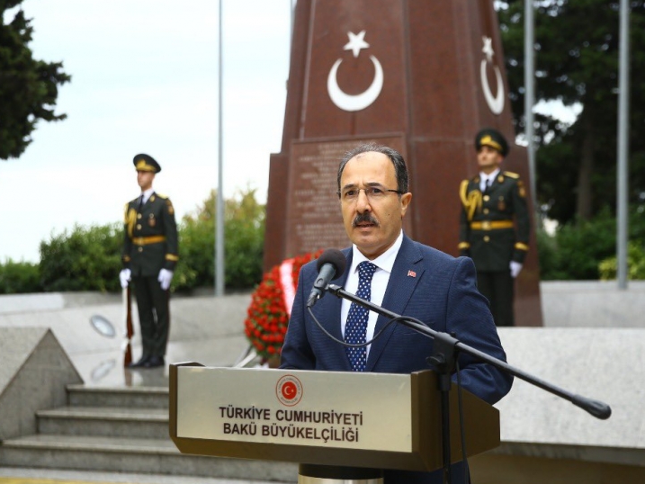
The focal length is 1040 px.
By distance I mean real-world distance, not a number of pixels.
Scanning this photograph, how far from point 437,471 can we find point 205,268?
15360mm

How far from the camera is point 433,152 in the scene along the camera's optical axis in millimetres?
8230

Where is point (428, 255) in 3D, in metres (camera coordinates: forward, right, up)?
(2.34, 0.24, -0.03)

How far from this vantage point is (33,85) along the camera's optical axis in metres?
12.3

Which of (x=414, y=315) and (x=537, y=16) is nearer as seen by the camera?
(x=414, y=315)

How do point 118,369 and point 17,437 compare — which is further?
point 118,369

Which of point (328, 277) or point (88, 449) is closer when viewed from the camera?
point (328, 277)

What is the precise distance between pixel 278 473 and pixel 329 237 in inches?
103

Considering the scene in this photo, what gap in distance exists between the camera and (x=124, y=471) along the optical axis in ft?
20.6

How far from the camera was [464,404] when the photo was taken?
203cm

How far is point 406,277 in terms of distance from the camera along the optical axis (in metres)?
2.30

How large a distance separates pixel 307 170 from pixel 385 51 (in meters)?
1.14

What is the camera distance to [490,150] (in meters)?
7.80

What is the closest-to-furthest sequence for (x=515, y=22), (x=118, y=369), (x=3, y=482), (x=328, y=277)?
1. (x=328, y=277)
2. (x=3, y=482)
3. (x=118, y=369)
4. (x=515, y=22)

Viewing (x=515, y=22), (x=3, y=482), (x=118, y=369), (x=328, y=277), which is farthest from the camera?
(x=515, y=22)

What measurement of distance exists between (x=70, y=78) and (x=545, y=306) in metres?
6.37

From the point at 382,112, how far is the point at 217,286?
308 inches

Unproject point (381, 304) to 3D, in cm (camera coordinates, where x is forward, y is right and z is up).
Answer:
(229, 13, -14)

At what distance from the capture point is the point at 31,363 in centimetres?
688

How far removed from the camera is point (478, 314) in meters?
2.26

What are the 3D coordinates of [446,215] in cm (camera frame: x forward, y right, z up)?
(832, 100, 21)

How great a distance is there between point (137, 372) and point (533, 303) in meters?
3.54

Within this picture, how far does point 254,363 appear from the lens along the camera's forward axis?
7709 millimetres
